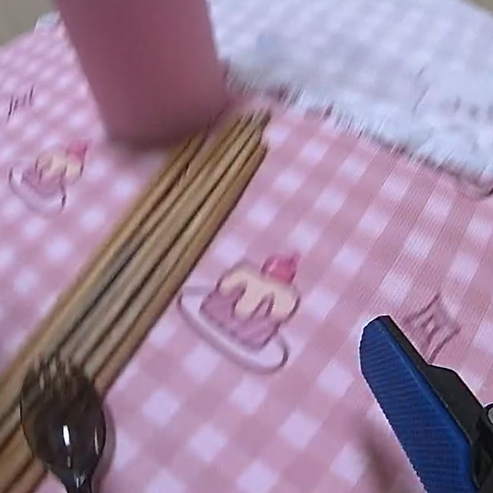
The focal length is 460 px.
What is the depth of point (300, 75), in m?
0.274
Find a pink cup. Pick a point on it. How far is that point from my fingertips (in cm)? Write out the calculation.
Where the fingertips would meet: at (183, 319), depth ≈ 12.9 cm
Pink cup: at (136, 17), depth ≈ 20.3 cm
Ahead = object depth - fingertip depth = 20.3 - 12.9 = 7.4 cm
Right of the fingertips ≈ -2.1 cm
Down from the fingertips ≈ -11.9 cm
Total distance = √(ahead² + right² + down²) = √(7.4² + (-2.1)² + (-11.9)²) = 14.2 cm
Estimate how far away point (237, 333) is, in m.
0.180
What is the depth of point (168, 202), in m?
0.229
